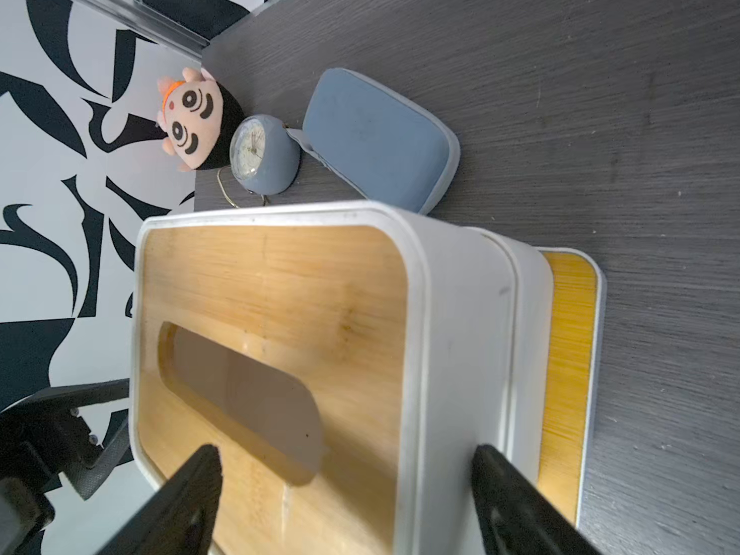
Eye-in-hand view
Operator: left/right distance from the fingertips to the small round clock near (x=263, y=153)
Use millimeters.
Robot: 101 left
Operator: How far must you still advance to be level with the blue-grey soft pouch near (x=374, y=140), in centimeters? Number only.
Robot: 25.1
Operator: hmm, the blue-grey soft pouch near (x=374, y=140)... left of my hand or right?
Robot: right
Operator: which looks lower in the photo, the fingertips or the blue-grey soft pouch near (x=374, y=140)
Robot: The fingertips
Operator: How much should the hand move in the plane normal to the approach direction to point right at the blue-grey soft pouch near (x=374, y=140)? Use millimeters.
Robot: 20 right, 49 up
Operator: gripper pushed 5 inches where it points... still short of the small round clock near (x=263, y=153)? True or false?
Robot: True
